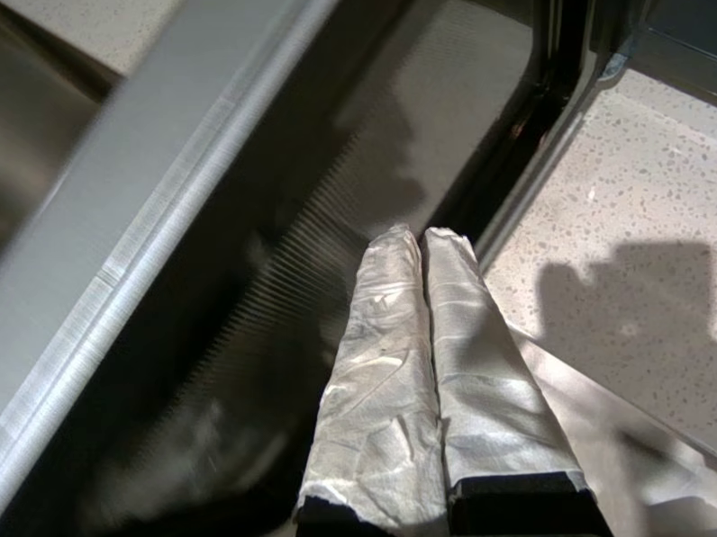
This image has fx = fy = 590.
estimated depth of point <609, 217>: 36.3 cm
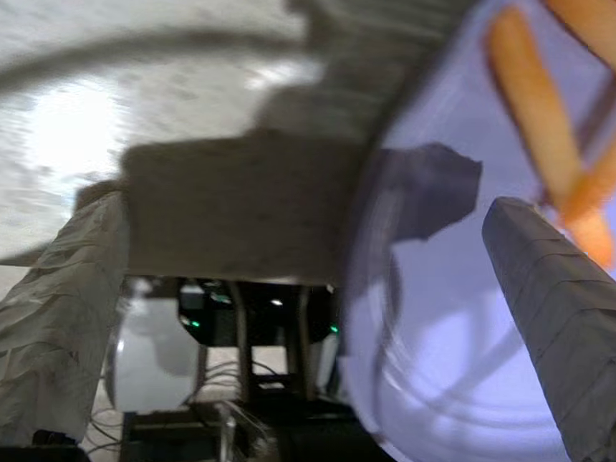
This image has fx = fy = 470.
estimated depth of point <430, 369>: 15.6 cm
